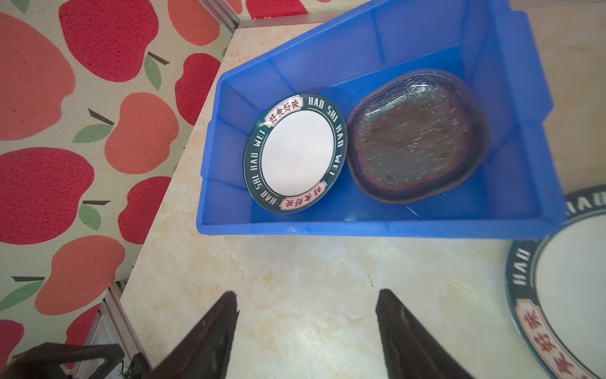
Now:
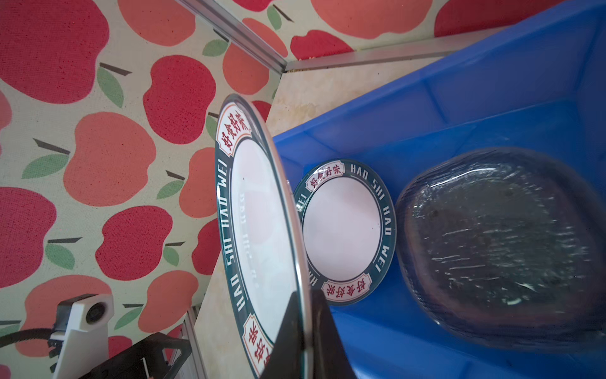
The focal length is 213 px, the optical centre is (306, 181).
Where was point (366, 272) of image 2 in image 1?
[322, 180]
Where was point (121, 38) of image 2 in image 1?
out of view
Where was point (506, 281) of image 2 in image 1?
[418, 161]
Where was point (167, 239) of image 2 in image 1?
[85, 195]
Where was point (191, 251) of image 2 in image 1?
[118, 213]
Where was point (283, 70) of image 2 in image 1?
[236, 27]
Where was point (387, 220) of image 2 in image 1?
[340, 135]
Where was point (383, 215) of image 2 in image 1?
[336, 133]
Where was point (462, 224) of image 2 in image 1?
[393, 131]
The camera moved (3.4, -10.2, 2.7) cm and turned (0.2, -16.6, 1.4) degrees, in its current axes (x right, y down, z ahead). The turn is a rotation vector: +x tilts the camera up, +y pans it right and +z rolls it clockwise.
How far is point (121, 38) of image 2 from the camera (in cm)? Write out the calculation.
In image 1: out of view, so can't triangulate
Estimated depth ≈ 40.6 cm
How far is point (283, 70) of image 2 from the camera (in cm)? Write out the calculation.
In image 1: (236, 27)
Lens distortion: small, but non-square pixels can throw off triangulation
Estimated depth ≈ 59.8 cm
